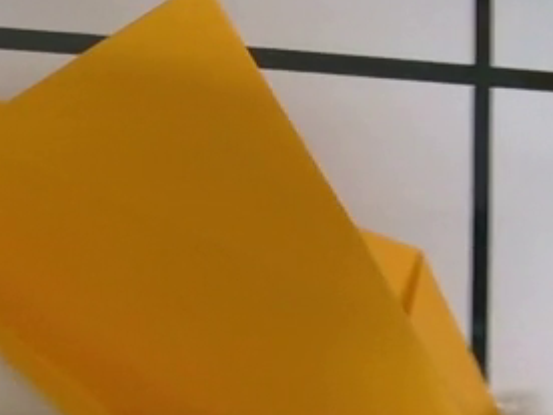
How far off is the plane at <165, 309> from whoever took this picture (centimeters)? 13.8 centimeters
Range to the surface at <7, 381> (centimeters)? 13.1 centimeters
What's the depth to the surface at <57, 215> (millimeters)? 136 millimeters
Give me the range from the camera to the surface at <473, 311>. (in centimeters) 15.7 centimeters
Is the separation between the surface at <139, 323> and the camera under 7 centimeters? Nope
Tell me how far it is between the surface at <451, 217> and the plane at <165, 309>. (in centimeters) 5.8 centimeters
